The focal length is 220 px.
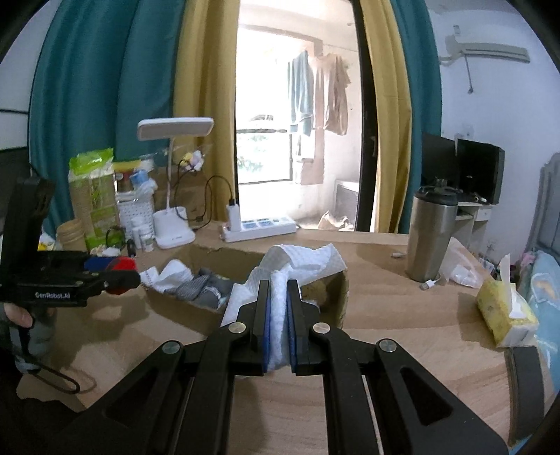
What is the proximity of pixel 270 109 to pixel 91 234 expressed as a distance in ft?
6.066

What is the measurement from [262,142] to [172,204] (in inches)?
78.46

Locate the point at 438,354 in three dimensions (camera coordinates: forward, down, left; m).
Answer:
(0.181, 0.159, -0.204)

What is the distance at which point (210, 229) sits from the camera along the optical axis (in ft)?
1.944

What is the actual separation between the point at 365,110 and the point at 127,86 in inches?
46.72

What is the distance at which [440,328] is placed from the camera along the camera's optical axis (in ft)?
0.714

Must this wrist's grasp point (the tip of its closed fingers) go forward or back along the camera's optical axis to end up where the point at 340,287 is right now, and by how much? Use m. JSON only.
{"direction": "forward", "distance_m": 0.150}

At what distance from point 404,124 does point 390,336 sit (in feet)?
3.258

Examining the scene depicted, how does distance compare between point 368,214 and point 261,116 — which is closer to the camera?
point 368,214

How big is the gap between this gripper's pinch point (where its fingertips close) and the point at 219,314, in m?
0.105

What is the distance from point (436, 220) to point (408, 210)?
32.59 inches

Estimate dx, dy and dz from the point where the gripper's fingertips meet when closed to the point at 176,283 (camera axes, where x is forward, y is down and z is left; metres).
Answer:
(0.139, 0.038, 0.140)

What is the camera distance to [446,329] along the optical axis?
0.214m

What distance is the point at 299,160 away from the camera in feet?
8.083

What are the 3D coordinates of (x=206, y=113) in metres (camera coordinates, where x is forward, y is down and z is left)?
(0.624, -0.388, 0.236)

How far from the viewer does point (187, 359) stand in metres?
0.063

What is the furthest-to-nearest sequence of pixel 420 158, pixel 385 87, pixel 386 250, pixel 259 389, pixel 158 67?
1. pixel 420 158
2. pixel 385 87
3. pixel 158 67
4. pixel 386 250
5. pixel 259 389

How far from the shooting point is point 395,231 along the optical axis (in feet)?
3.297

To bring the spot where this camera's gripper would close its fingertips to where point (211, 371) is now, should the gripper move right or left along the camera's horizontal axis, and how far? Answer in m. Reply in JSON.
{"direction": "left", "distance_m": 0.022}

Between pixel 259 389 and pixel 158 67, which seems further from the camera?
pixel 158 67

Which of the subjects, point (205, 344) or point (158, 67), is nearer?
point (205, 344)

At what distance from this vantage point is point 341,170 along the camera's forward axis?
2.528m

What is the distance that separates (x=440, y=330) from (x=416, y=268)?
13.5cm

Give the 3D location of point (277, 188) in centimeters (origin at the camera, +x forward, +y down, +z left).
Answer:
(250.6, -47.0, -0.3)

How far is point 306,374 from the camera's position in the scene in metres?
0.067

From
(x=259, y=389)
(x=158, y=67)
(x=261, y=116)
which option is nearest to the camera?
(x=259, y=389)

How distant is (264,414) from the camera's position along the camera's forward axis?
15.0cm
